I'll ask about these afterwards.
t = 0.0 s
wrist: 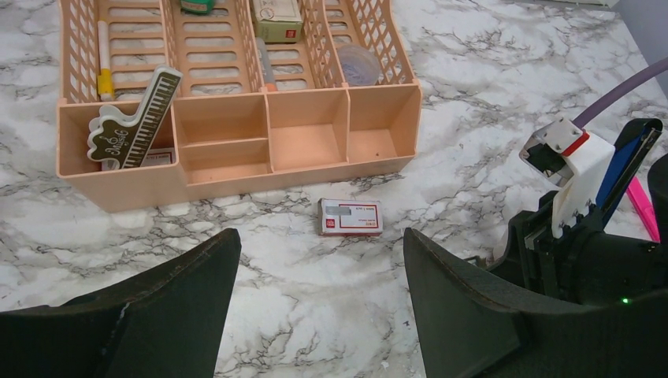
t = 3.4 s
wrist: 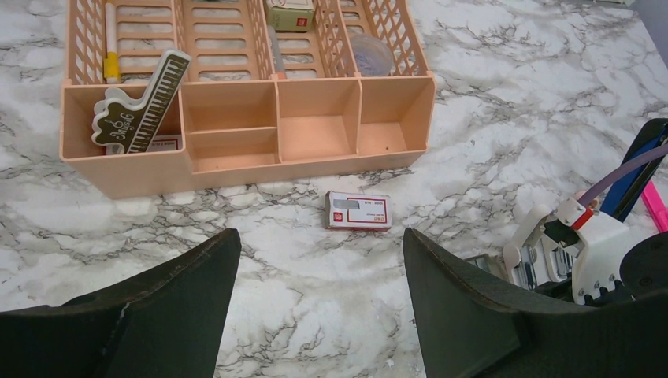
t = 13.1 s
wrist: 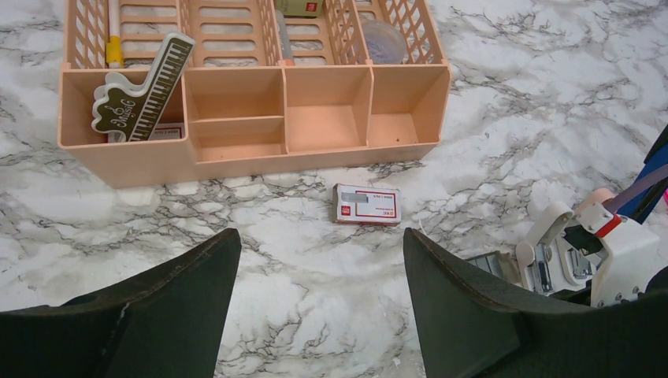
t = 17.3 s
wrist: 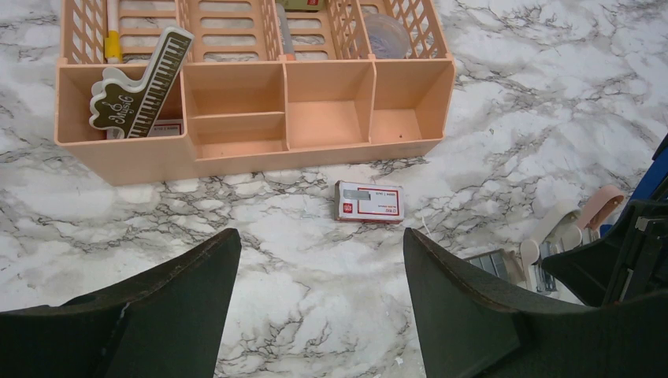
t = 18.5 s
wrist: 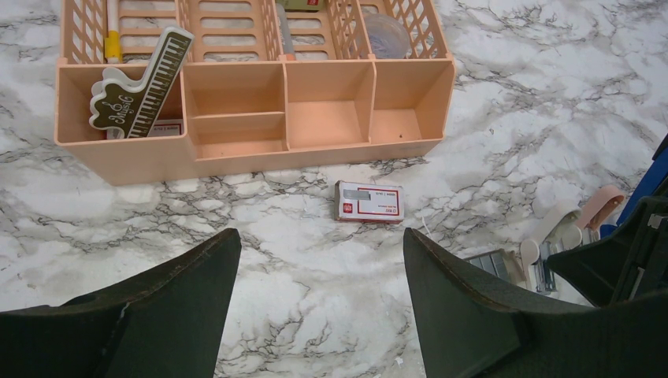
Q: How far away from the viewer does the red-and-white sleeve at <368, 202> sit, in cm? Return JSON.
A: {"result_cm": 34.0}
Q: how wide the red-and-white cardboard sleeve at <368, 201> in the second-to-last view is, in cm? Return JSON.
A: {"result_cm": 3.7}
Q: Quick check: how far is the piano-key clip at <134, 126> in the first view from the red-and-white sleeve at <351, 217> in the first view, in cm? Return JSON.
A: {"result_cm": 21.7}
